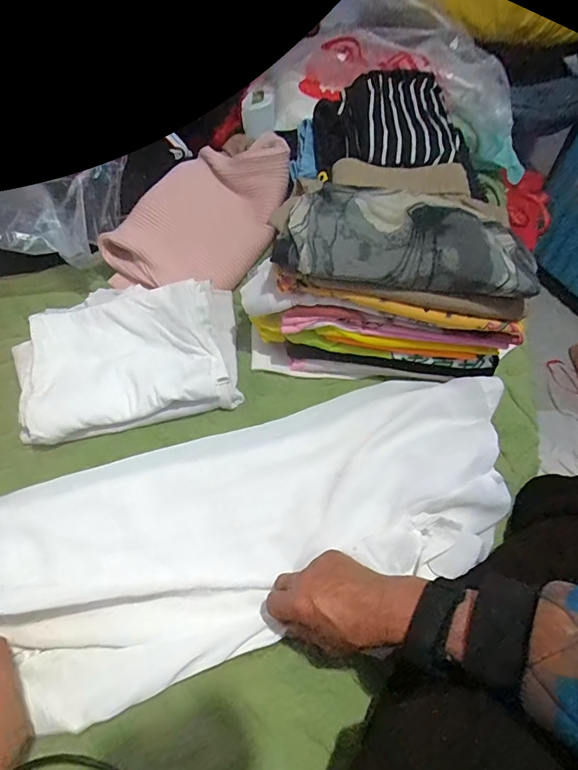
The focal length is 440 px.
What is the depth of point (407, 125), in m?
0.593
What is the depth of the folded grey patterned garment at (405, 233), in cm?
46.6
